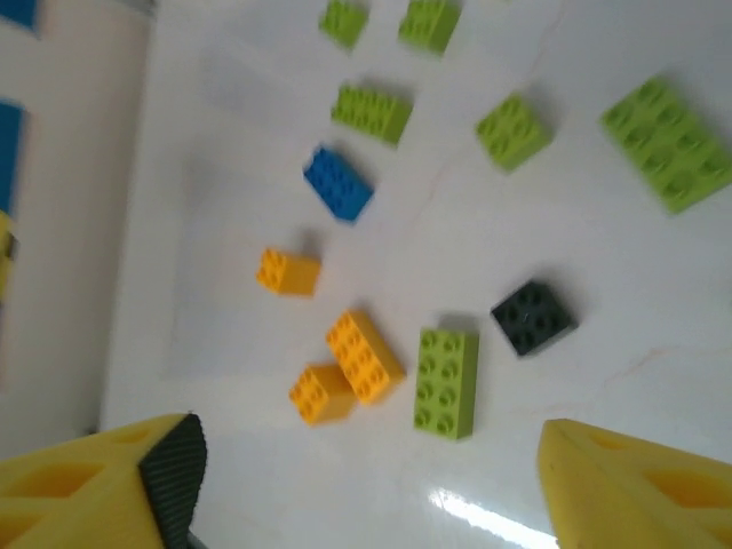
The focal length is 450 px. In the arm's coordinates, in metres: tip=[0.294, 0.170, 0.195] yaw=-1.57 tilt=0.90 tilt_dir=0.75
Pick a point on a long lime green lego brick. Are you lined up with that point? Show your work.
Long lime green lego brick: at (679, 157)
Spot straight below the gripper: (600, 381)
Gap right in the image ≈ 0.044 m
Gap up in the image ≈ 0.106 m
Image right, in the arm's axes = (cos(yaw), sin(yaw)) = (cos(-1.57), sin(-1.57)) = (0.001, -1.000)
Image up, in the arm's axes = (-sin(yaw), cos(yaw)) = (1.000, 0.001)
Move = gap right * image right + gap up * image up = 0.044 * (0.001, -1.000) + 0.106 * (1.000, 0.001) = (0.106, -0.044) m
Goal = tip + move = (0.294, 0.170) + (0.106, -0.044) = (0.400, 0.126) m
Distance to move = sqrt(0.106^2 + (-0.044)^2) = 0.115 m
Lined up (within 0.02 m)? 0.115 >= 0.02, so no
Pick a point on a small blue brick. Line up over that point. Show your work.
Small blue brick: at (344, 191)
Spot straight below the gripper: (600, 381)
Gap right in the image ≈ -0.166 m
Gap up in the image ≈ 0.133 m
Image right, in the arm's axes = (cos(yaw), sin(yaw)) = (cos(-1.57), sin(-1.57)) = (0.001, -1.000)
Image up, in the arm's axes = (-sin(yaw), cos(yaw)) = (1.000, 0.001)
Move = gap right * image right + gap up * image up = -0.166 * (0.001, -1.000) + 0.133 * (1.000, 0.001) = (0.133, 0.166) m
Goal = tip + move = (0.294, 0.170) + (0.133, 0.166) = (0.427, 0.336) m
Distance to move = sqrt(0.133^2 + 0.166^2) = 0.213 m
Lined up to begin with (within 0.02 m)? 0.213 >= 0.02, so no
